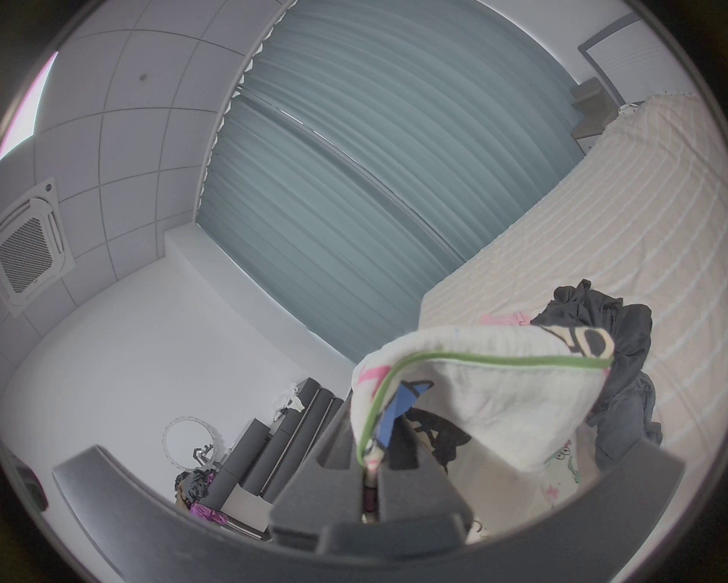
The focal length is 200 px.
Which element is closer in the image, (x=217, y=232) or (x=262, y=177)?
(x=262, y=177)

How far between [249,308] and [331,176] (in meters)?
1.525

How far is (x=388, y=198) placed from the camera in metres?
1.313

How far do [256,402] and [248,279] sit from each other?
1.344 m

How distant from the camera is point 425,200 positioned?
1258 millimetres

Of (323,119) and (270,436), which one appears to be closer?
(323,119)

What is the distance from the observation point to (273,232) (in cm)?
173.7

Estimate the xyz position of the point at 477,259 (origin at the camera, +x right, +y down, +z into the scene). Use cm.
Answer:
(65.1, -18.4, 101.7)

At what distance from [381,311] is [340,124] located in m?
1.578

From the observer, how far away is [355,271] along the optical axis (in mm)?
1698

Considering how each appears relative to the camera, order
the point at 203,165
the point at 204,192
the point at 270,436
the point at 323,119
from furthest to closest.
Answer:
the point at 204,192, the point at 203,165, the point at 270,436, the point at 323,119

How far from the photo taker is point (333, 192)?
1.408 meters

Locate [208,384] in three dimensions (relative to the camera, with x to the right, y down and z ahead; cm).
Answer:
(-152.3, 90.7, 150.3)

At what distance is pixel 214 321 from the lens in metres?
1.904

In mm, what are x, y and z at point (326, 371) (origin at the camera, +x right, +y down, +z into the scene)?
(-403, 862, 2021)

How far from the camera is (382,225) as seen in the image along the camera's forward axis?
1.431m

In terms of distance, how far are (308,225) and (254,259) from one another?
0.839 metres

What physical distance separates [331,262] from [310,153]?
925 millimetres

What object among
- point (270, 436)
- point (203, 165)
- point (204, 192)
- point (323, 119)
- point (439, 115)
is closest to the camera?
point (439, 115)

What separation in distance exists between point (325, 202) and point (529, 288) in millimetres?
1450

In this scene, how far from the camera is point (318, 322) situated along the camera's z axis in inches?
82.82

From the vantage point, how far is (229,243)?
198.0 cm

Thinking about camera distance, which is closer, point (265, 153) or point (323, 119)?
point (323, 119)
